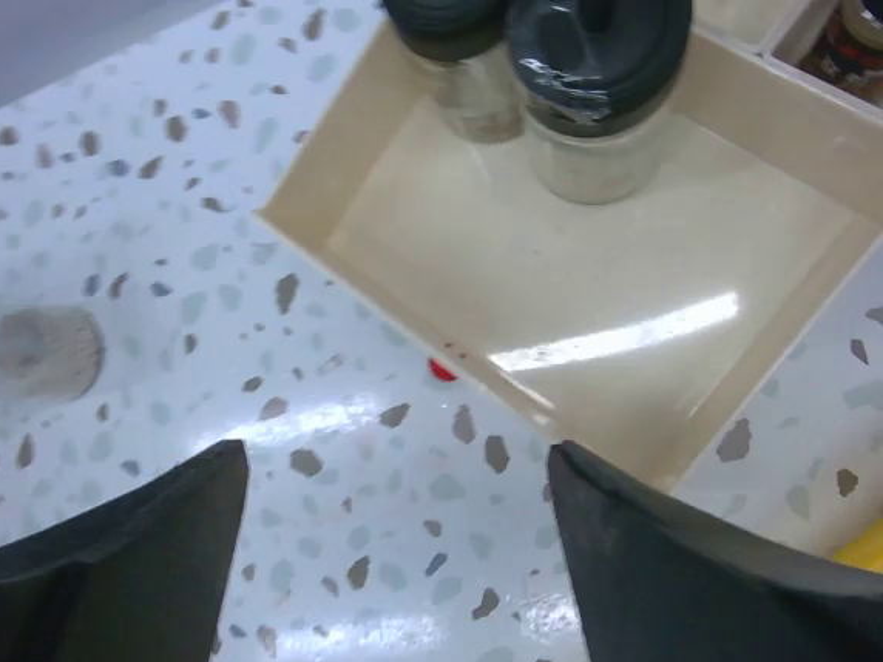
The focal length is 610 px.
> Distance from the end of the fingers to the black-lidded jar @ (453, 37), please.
Approx. 16.9 centimeters.
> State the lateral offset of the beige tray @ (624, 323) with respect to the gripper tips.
11.4 centimeters right.
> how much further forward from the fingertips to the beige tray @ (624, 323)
Approx. 13.6 centimeters.
